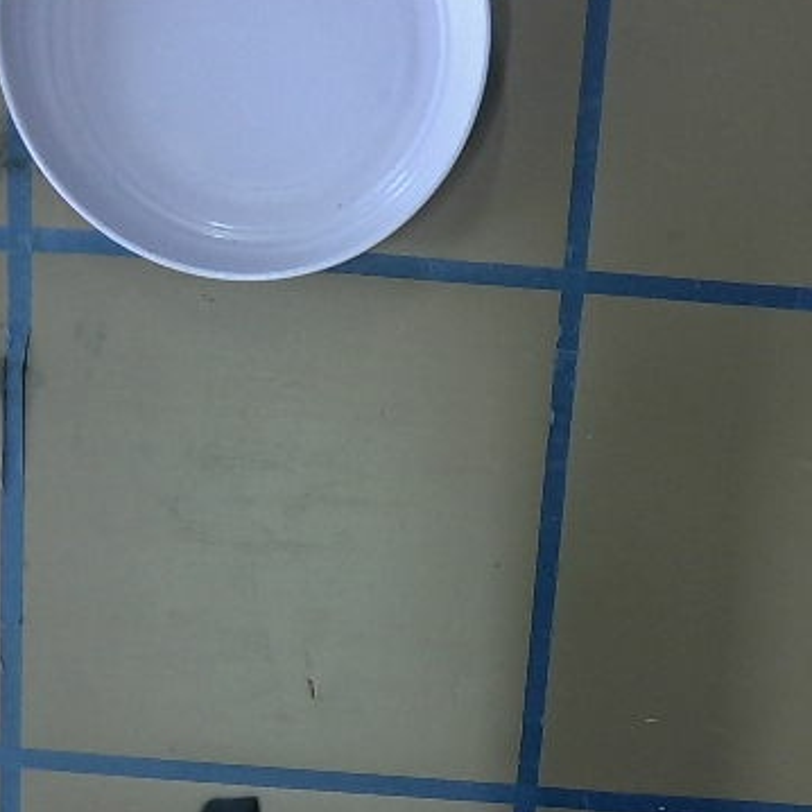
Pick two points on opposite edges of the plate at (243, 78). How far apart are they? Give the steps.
Physical span: about 19.2 cm
Edges: (3, 88), (482, 88)
Span in pixels = 482 - 3 = 479 px
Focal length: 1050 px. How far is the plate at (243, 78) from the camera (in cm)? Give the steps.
Depth = focal length * physical span / span in pixels = 1050 * 19.2 / 479 = 42.1 cm
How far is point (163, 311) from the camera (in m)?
0.46
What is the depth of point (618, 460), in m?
0.47
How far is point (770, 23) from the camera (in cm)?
43.9
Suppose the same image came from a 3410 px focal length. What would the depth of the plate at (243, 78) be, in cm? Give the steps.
Depth = focal length * physical span / span in pixels = 3410 * 19.2 / 479 = 136.7 cm
